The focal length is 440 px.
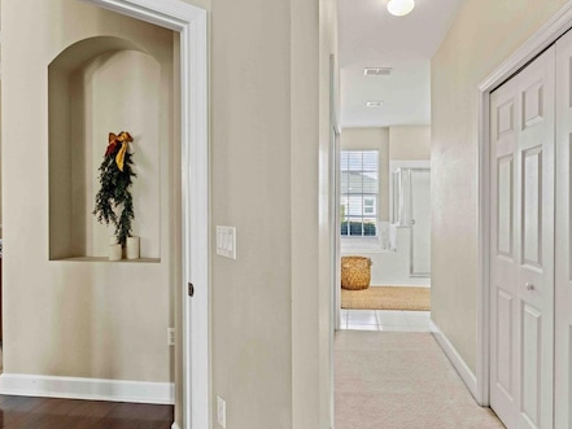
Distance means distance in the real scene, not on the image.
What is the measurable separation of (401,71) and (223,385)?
13.4ft

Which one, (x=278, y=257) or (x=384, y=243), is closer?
(x=278, y=257)

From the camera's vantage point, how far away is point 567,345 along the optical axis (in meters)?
1.77

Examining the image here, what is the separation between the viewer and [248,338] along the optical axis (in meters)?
1.67

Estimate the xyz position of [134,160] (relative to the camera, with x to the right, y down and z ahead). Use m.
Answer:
(-1.04, -0.38, 3.13)

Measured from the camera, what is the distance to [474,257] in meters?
2.91

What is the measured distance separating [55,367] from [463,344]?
9.29ft

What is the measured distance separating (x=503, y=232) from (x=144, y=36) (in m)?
2.50

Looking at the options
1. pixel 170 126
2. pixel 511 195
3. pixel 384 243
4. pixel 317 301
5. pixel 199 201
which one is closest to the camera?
pixel 317 301

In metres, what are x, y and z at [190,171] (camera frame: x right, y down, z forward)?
(-0.39, -0.18, 1.86)

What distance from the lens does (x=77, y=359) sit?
9.84ft

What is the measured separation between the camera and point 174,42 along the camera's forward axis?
2545mm

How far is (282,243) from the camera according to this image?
1.48 metres

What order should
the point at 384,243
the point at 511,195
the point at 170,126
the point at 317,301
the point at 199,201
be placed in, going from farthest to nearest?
the point at 384,243
the point at 170,126
the point at 511,195
the point at 199,201
the point at 317,301

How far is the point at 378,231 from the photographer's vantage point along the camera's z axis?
333 inches

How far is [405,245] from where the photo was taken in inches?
277

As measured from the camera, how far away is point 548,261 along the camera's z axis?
1.94 m

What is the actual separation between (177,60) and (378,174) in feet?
21.3

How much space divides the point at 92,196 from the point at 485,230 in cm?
271

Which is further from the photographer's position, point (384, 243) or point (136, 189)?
point (384, 243)

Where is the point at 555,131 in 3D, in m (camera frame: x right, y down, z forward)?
(1.19, -0.37, 1.86)

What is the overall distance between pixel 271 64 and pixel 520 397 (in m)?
2.08
